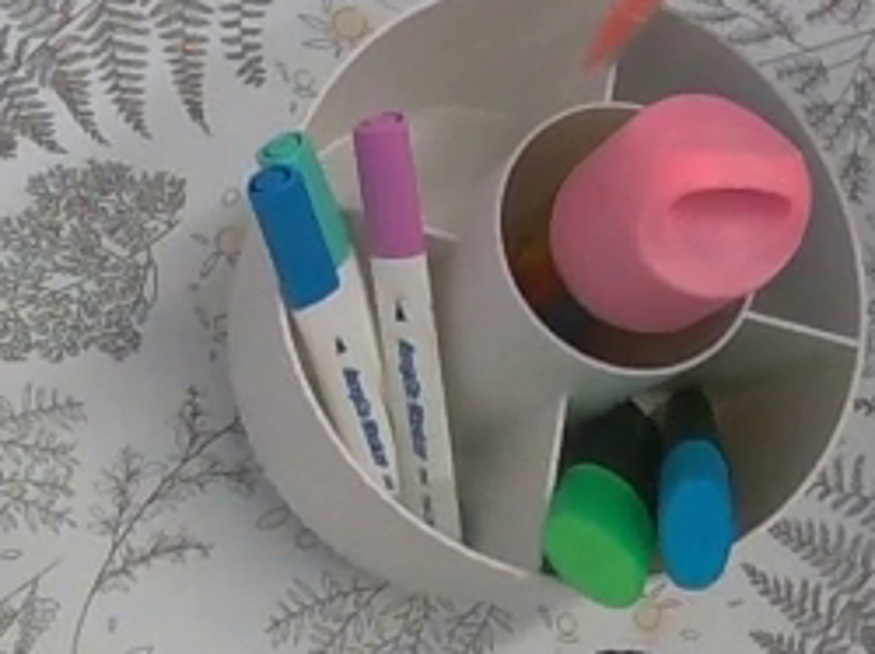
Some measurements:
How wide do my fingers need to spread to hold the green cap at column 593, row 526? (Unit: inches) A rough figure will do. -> around 1 inch
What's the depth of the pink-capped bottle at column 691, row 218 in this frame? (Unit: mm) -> around 259 millimeters
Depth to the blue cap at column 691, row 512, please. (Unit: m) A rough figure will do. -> around 0.30 meters
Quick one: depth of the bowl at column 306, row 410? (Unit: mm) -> around 309 millimeters
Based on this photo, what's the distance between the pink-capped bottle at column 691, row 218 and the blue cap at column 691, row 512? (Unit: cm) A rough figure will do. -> around 7 centimeters
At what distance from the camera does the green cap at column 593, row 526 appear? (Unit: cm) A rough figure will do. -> around 29 centimeters
